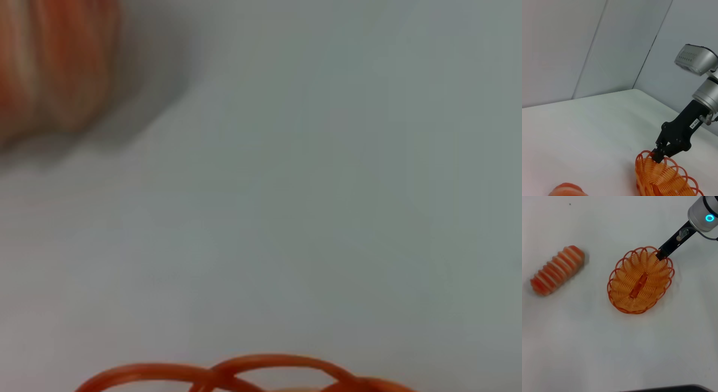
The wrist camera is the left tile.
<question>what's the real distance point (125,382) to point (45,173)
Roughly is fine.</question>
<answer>3 inches.</answer>
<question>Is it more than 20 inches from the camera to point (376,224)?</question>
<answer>Nope.</answer>
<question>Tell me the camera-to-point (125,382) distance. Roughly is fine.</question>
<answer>10 inches.</answer>
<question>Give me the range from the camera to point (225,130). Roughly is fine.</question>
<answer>10 inches.</answer>
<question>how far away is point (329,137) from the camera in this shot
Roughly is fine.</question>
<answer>10 inches.</answer>
